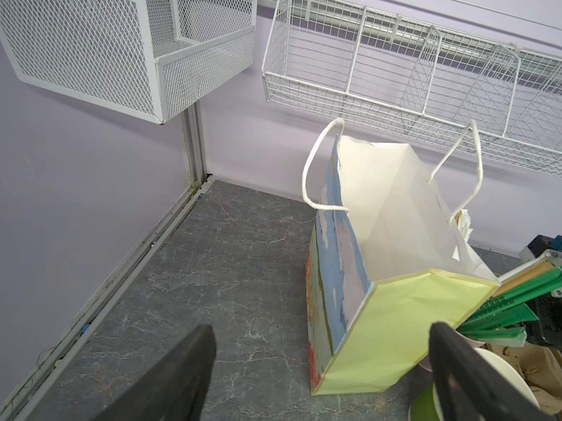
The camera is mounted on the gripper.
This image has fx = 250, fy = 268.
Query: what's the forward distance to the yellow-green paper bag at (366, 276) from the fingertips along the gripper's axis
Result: Still 71 mm.
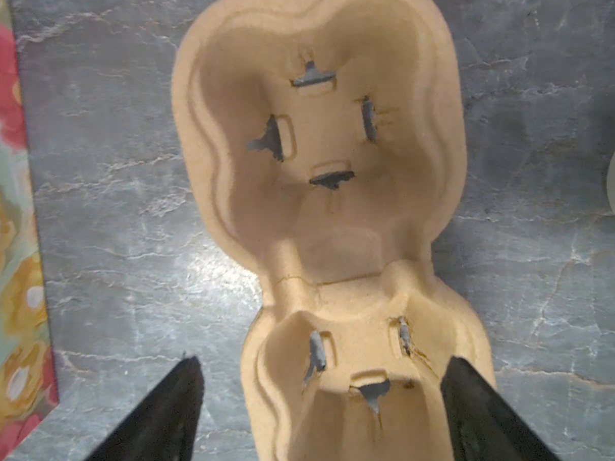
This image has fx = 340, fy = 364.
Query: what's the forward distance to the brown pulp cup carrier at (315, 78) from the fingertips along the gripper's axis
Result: Still 110 mm.
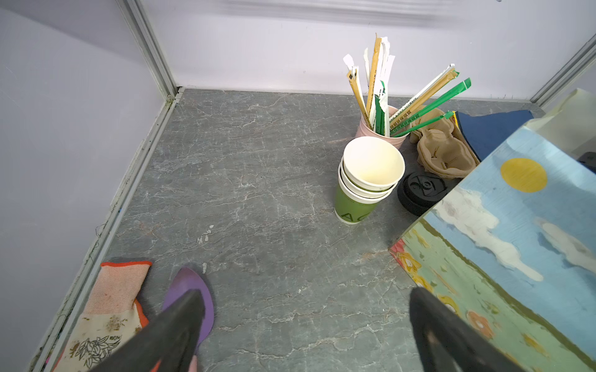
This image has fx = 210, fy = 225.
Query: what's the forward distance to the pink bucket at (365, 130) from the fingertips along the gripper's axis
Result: Still 333 mm.
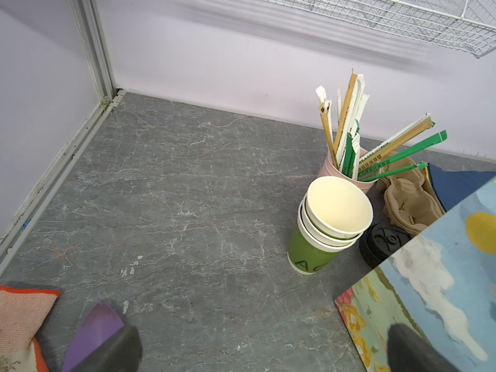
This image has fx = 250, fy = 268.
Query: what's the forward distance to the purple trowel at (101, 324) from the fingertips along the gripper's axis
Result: Still 153 mm.
